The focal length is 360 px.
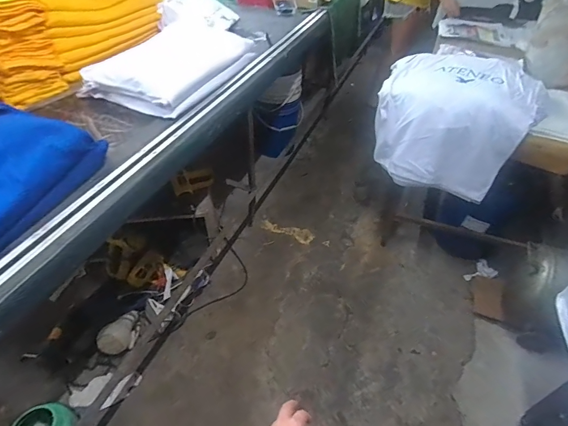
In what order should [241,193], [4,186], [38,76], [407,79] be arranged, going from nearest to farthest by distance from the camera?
[4,186] < [38,76] < [407,79] < [241,193]

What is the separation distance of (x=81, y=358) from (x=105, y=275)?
363 mm

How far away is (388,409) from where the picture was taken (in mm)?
1284

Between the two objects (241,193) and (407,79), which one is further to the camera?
(241,193)

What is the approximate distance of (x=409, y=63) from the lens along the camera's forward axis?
1.53 metres

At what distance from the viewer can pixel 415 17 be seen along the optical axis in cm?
238.0

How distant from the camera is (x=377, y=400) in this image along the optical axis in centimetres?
130.1

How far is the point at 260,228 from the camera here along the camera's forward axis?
1.91 m

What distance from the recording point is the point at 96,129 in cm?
112.1

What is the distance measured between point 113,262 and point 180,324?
0.39 m

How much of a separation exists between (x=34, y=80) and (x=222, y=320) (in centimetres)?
107.4

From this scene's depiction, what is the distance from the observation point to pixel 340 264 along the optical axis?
175.6cm

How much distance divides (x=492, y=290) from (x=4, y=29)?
2083 millimetres

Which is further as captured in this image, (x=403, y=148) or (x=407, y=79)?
(x=407, y=79)

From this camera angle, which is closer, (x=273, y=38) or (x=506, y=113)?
(x=506, y=113)

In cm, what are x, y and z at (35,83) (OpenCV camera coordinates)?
(-78.1, -40.7, 118.0)

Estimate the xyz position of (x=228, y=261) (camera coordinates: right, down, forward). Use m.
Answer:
(-0.257, 0.231, 1.719)

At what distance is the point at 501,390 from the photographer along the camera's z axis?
131.3 cm

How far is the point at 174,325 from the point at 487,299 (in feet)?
4.57

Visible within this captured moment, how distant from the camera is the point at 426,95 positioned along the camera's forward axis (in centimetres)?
148.7

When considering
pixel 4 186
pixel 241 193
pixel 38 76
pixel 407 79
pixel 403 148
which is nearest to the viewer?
pixel 4 186

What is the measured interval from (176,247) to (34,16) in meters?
0.95

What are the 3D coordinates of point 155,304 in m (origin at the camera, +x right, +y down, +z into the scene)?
(-0.515, 0.371, 1.476)
